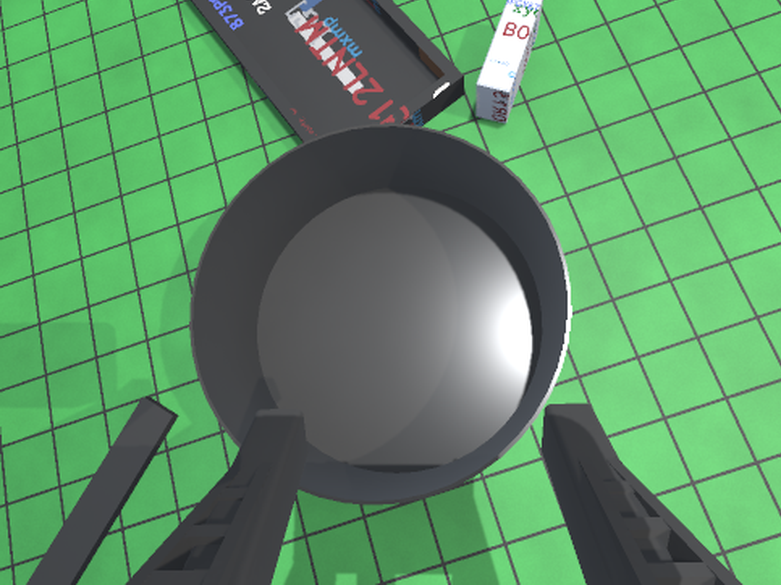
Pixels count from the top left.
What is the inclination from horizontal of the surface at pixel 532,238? 88 degrees
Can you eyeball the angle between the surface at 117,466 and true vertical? 90 degrees
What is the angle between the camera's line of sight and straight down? 15 degrees
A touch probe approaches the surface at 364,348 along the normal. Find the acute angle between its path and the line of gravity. 0 degrees
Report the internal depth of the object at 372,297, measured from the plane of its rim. 55mm
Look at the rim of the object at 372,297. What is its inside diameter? 137mm
